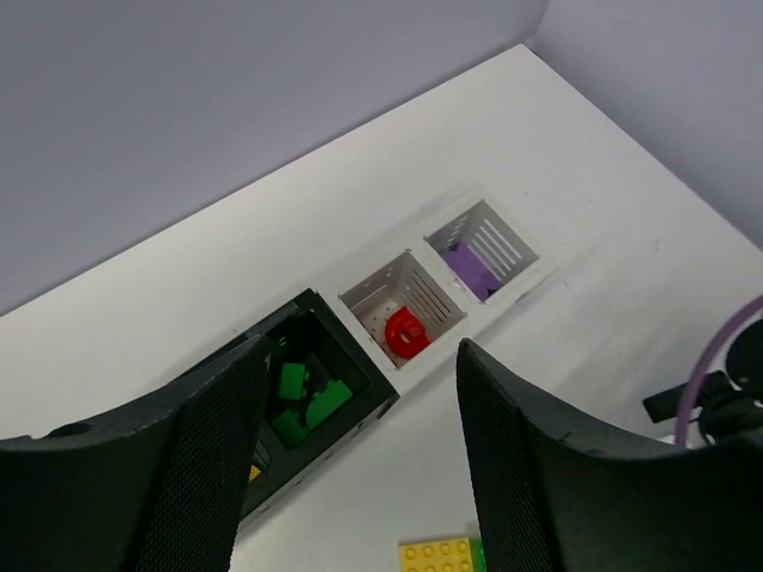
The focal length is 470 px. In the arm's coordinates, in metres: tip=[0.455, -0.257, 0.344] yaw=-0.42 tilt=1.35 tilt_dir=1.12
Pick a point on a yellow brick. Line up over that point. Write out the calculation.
Yellow brick: pixel (440, 554)
Where the gripper would land: (337, 441)
Error right in the picture ≈ 0.100 m
Error up in the picture ≈ -0.078 m
Picture right, in the arm's axes = (cos(yaw), sin(yaw)) = (cos(-0.42), sin(-0.42)) = (0.913, -0.408)
Picture up, in the arm's axes = (-sin(yaw), cos(yaw)) = (0.408, 0.913)
Move = error right · picture right + error up · picture up = 0.100 · (0.913, -0.408) + (-0.078) · (0.408, 0.913) = (0.059, -0.112) m
Target = tip + move = (0.455, -0.257) + (0.059, -0.112) = (0.514, -0.369) m
Length of the move = √(0.059² + (-0.112)²) = 0.127 m
Lined up already (within 0.02 m)? 0.127 ≥ 0.02, so no
